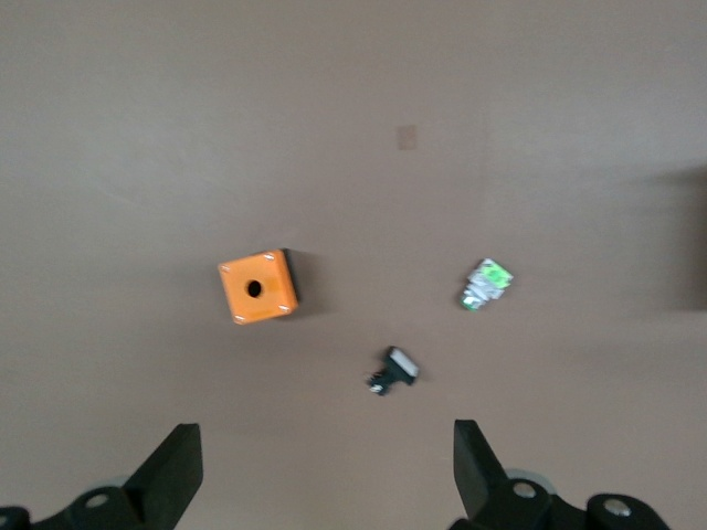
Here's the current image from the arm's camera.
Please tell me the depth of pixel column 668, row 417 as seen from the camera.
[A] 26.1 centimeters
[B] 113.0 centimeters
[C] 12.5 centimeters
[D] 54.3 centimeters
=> D
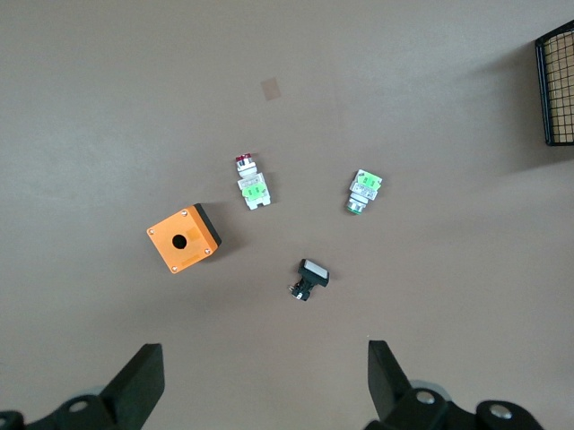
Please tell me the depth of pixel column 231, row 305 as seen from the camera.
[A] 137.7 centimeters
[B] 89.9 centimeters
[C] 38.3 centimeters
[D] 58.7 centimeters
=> D
